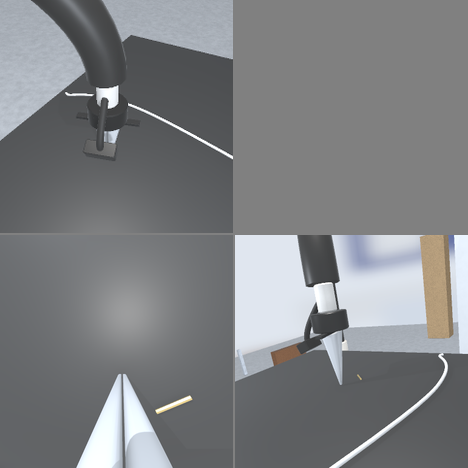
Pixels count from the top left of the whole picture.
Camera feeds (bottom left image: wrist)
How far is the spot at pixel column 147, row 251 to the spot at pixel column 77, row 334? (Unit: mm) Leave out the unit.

69

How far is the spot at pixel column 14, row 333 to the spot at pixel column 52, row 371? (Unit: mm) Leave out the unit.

40

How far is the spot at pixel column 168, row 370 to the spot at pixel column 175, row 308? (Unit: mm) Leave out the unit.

48

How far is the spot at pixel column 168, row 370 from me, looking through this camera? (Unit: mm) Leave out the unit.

103

